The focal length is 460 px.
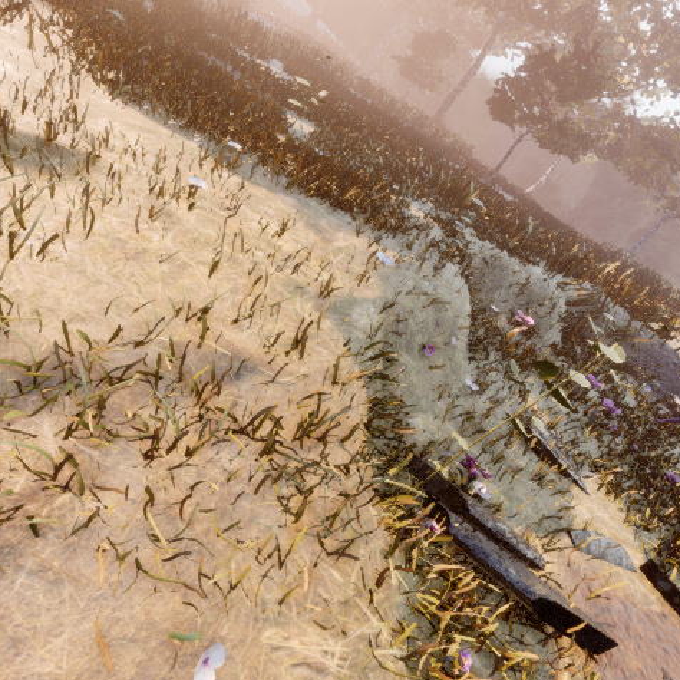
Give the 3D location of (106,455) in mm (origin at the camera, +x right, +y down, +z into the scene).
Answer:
(-1400, 691, 2700)

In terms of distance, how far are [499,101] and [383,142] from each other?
1757cm

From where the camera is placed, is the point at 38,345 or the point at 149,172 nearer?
the point at 38,345

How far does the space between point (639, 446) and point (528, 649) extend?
6.37 meters

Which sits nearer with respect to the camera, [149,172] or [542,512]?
[149,172]

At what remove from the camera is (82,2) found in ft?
26.4

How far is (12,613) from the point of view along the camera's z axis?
212 cm

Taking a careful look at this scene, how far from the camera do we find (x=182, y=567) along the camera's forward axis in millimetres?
2616

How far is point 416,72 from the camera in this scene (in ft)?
154

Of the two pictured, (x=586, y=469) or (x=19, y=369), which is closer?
(x=19, y=369)

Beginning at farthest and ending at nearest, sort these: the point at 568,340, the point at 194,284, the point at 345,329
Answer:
the point at 568,340 → the point at 345,329 → the point at 194,284

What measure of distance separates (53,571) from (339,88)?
24676 mm

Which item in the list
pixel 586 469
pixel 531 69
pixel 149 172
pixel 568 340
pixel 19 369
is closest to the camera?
pixel 19 369

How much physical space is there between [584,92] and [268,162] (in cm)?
2824

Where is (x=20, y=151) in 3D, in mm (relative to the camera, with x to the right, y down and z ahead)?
(-3163, -1868, 4374)

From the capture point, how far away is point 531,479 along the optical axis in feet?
20.6

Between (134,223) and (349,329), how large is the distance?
2.33 m

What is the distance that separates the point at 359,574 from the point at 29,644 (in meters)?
1.87

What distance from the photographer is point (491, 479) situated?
5807 mm

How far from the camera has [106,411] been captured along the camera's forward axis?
283cm

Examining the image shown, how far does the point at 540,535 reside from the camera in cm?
546

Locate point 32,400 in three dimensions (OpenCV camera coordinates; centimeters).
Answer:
(-184, 36, 267)

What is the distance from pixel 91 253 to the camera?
3.68 metres
